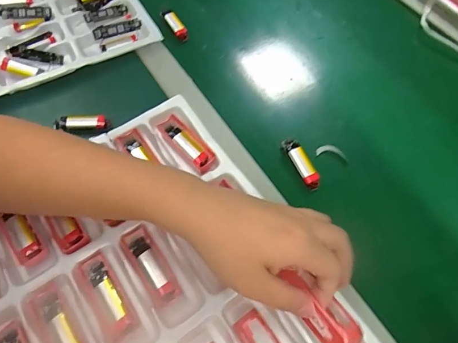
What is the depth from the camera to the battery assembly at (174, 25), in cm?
58.9
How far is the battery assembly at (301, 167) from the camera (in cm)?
46.1
